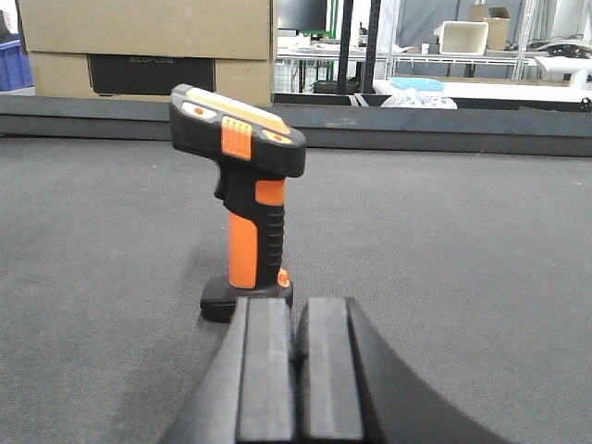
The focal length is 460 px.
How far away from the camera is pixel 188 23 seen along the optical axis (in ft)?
2.871

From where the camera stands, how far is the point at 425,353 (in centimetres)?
35.3

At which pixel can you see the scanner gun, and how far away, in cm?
(242, 203), 35.1 cm

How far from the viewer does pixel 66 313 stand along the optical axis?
0.386 m

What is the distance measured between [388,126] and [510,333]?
581mm

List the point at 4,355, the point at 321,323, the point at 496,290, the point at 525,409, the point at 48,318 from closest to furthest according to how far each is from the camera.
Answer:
the point at 321,323
the point at 525,409
the point at 4,355
the point at 48,318
the point at 496,290

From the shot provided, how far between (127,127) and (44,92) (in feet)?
0.581

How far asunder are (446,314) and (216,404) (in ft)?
1.172

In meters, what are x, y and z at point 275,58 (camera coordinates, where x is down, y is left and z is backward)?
(-0.307, 0.049, -0.955)

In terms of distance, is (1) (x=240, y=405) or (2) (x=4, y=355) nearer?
(1) (x=240, y=405)

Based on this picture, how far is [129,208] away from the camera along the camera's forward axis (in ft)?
1.977

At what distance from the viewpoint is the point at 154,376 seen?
323 millimetres

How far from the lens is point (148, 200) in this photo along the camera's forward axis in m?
0.632

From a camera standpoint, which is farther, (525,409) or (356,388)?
(525,409)

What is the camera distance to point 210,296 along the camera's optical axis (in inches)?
14.95

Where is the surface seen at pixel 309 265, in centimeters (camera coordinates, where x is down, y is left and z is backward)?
(6.0, -1.1, -47.6)

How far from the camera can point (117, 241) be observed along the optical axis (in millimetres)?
511

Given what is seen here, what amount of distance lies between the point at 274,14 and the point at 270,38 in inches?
2.13
